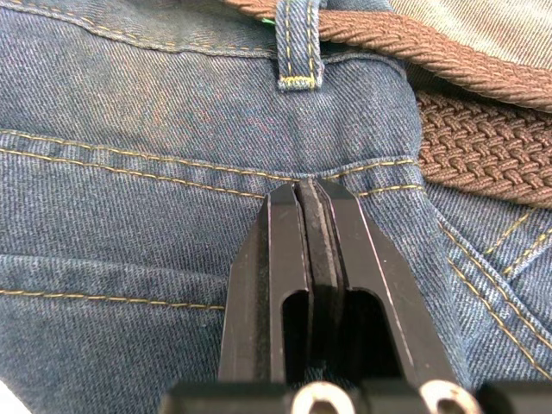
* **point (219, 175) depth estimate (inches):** 4.0
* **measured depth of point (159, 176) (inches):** 4.0
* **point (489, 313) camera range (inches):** 3.6
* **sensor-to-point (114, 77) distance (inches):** 4.4
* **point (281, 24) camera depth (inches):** 4.3
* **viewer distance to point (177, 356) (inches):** 3.1
